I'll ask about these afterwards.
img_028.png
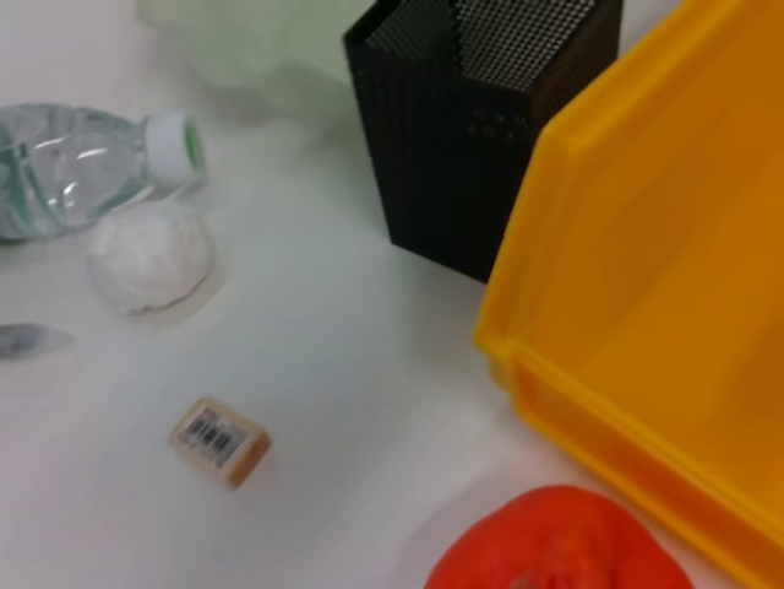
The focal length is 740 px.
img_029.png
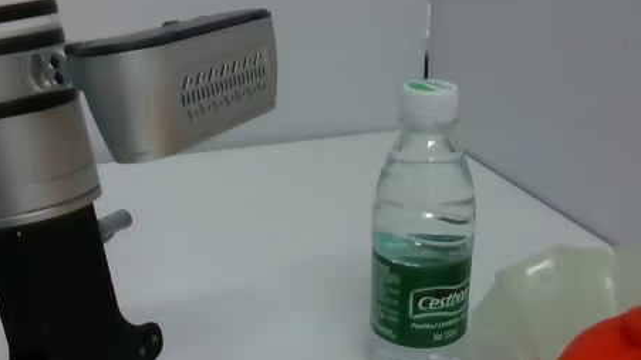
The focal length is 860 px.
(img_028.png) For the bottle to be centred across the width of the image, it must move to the right.
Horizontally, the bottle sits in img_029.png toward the right.
